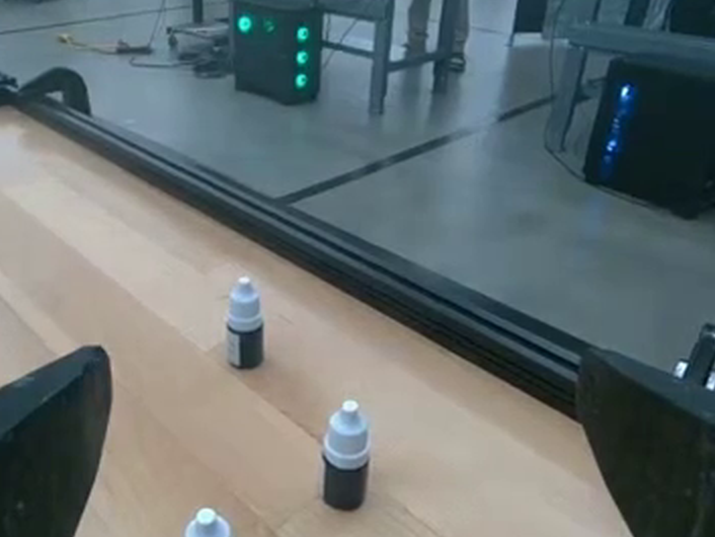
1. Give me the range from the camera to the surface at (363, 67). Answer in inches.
Roughly 129.3 in from the viewpoint.
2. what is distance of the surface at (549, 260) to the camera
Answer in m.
Maybe 1.779 m.
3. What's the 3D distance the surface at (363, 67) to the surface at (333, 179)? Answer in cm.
Somewhere around 133.2 cm.
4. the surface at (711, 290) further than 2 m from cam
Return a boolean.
False
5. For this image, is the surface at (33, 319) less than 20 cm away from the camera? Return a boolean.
False
